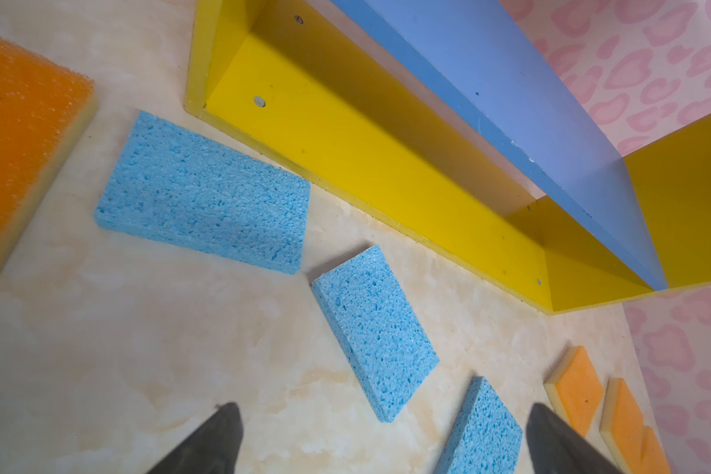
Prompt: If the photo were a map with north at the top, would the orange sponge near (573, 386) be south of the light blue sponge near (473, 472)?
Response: no

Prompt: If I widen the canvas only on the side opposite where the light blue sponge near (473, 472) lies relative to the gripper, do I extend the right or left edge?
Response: left

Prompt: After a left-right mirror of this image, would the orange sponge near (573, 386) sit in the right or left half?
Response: left

